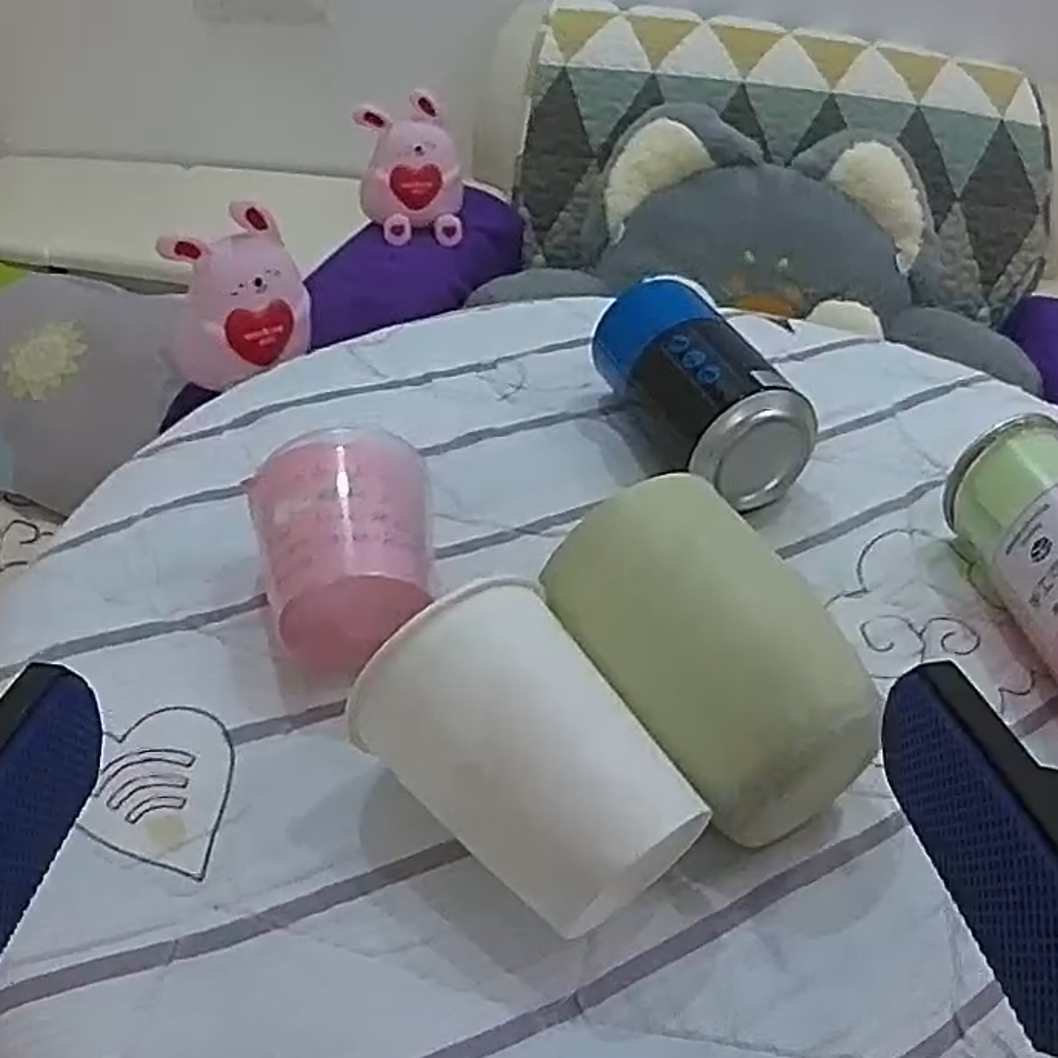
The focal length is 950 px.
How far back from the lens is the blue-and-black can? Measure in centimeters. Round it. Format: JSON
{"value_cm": 37}
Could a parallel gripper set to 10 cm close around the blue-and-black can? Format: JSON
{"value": true}
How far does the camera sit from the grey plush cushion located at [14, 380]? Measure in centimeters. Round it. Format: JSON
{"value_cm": 106}
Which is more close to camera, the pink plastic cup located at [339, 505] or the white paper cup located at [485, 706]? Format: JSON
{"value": "white paper cup"}
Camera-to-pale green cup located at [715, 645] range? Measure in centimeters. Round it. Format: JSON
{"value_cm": 25}
